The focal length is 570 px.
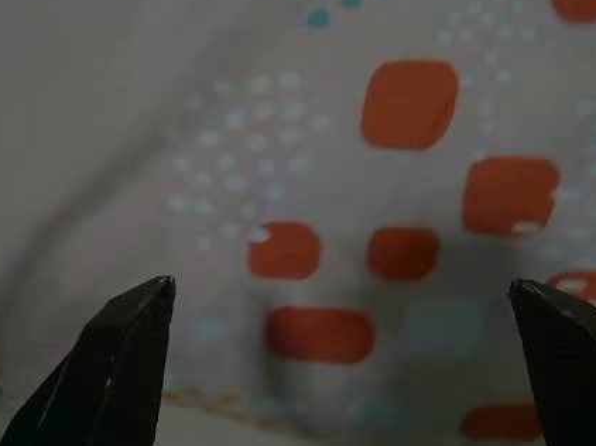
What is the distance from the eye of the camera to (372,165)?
182 millimetres

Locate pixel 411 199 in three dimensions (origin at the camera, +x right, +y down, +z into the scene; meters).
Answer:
(0.036, -0.007, 0.180)

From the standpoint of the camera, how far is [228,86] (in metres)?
0.19

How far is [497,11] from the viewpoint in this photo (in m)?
0.18

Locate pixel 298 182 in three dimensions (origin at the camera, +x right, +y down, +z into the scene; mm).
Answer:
(0, -13, 186)

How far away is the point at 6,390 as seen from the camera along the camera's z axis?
0.28 metres

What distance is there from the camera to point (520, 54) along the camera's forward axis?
175 mm

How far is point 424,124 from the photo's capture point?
0.18m

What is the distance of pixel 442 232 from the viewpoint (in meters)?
0.18

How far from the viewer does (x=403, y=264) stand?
181mm

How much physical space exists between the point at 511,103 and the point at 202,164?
0.10 meters

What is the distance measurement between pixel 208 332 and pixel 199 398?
0.03 m

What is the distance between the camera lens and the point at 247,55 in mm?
190

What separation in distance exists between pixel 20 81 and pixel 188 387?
0.13 metres

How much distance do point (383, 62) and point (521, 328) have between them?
10.1cm

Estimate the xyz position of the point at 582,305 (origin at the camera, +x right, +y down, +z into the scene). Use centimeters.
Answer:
(4.8, 1.4, 9.6)

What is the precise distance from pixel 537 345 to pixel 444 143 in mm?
87

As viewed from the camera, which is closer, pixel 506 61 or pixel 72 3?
pixel 506 61

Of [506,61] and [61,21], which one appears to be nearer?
[506,61]

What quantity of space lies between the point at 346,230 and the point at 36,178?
0.12 m
